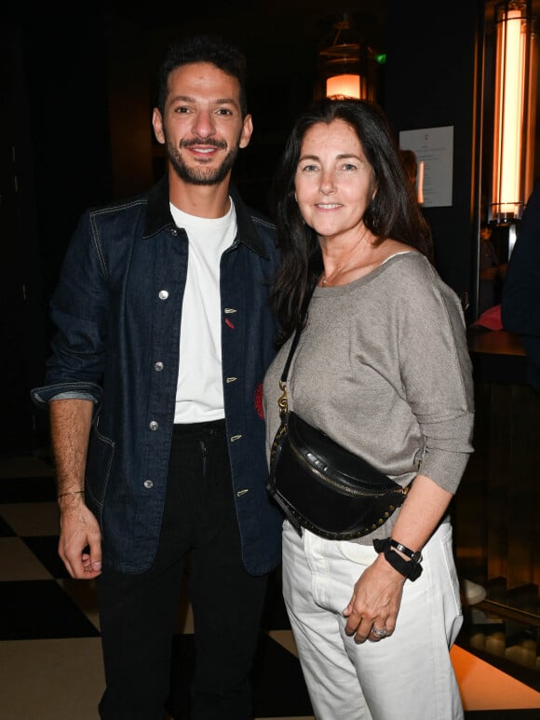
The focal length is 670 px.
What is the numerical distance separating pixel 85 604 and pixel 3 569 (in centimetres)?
59

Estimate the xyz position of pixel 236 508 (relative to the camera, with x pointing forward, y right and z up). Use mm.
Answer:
(1478, -75, -325)

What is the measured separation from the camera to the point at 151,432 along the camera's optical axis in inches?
55.7

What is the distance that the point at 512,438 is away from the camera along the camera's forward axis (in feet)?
7.44

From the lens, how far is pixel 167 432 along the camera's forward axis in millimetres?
1417

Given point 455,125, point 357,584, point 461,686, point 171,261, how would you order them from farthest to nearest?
point 455,125, point 461,686, point 171,261, point 357,584

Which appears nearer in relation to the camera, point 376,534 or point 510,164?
point 376,534

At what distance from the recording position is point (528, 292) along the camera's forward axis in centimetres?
183

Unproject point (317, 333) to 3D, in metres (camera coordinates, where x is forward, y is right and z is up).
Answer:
(1.28, 0.09, 0.05)

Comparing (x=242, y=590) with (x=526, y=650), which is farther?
(x=526, y=650)

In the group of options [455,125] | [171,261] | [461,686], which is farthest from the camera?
[455,125]

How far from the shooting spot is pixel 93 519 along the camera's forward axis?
1.43 meters

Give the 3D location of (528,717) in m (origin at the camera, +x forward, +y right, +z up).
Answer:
(2.02, 0.78, -1.07)

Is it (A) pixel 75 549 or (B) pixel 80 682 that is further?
(B) pixel 80 682

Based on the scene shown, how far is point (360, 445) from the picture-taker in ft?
3.99

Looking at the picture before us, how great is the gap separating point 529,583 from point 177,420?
1.50 metres

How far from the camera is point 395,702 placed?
1.20m

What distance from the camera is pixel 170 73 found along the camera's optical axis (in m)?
1.49

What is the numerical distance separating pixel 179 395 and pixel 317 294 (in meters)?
0.37

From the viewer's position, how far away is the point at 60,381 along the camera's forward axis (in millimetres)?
1468

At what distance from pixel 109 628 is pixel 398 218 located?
104cm

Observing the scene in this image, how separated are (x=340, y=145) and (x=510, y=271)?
806 mm

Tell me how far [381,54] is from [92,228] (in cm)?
607
